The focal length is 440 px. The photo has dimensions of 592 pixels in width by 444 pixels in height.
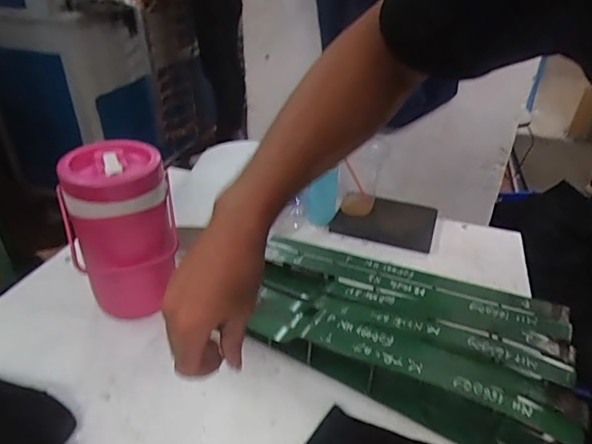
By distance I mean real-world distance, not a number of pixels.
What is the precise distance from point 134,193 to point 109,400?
10.78 inches

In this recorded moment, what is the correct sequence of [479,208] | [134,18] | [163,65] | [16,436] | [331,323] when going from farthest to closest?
[163,65]
[134,18]
[479,208]
[331,323]
[16,436]

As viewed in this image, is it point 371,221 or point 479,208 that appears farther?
point 479,208

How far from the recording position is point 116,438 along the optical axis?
1.749ft

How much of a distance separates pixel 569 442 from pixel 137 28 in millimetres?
2036

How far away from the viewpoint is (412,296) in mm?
630

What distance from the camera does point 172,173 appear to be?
1.08 m

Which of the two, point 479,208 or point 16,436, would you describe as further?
point 479,208

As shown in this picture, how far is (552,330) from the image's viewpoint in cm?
55.2

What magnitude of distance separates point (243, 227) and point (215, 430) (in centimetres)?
32.3

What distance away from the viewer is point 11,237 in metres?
1.81

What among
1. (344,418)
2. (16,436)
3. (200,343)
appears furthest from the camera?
(344,418)

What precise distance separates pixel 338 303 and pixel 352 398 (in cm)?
13.3

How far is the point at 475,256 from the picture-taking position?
86.8 centimetres

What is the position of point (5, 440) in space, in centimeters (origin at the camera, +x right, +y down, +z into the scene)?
(-30.7, 23.1, 46.3)

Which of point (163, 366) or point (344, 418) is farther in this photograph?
point (163, 366)

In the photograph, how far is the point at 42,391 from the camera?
1.784 ft

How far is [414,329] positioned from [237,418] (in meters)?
0.26

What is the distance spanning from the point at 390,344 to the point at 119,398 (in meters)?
0.36

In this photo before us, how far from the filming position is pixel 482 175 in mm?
1016

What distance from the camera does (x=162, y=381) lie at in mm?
603

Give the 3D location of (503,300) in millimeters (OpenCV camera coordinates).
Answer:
(286, 108, 604)

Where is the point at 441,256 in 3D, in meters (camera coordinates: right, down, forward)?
(0.287, 0.068, 0.864)
